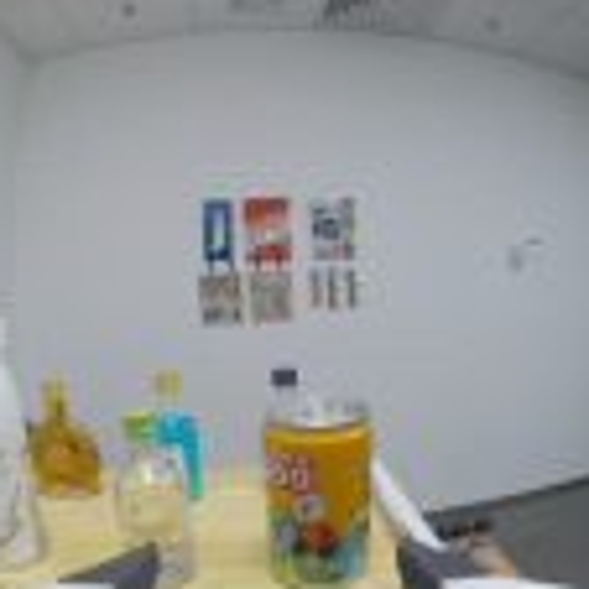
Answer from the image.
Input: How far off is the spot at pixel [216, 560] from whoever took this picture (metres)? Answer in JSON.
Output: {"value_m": 0.23}
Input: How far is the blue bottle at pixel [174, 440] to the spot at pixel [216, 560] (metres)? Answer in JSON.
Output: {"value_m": 0.10}
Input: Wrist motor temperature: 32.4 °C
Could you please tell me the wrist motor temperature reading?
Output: 32.4 °C
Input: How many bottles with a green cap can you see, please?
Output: Just one
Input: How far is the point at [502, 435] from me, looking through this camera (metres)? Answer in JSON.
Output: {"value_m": 2.13}
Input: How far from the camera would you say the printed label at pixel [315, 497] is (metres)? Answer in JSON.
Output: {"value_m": 0.20}
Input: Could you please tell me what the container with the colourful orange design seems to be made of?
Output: It seems to be made of metal.
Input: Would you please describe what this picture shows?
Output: Several bottles and a colourful orange can stand on a light wooden surface between two dark gripper fingers, with posters on a white wall behind.
